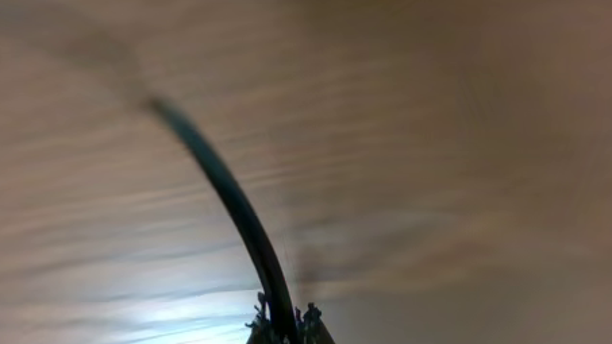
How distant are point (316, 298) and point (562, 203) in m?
0.155

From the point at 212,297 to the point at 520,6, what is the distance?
23.7cm

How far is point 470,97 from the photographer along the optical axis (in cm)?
25.2

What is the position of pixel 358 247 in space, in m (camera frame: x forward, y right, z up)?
(0.257, 0.030, -0.044)

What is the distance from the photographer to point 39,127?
233mm

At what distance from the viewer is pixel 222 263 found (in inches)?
9.88

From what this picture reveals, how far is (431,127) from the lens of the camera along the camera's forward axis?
0.827 ft

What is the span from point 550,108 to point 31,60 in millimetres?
287

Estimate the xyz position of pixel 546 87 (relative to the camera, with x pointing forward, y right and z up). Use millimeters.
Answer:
(255, 134, 47)

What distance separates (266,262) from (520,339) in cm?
16.5

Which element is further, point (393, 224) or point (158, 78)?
point (393, 224)

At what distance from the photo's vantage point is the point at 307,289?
0.843 feet

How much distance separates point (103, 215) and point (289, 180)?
108 millimetres

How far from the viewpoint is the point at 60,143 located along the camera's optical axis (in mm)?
235

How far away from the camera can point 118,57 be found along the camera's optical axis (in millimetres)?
232

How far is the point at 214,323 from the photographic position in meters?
0.255

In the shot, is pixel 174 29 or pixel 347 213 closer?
pixel 174 29

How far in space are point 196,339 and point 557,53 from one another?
0.863ft

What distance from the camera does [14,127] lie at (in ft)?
0.759

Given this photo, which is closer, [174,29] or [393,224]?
[174,29]

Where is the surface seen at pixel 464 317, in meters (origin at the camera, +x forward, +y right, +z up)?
(0.268, 0.096, -0.089)
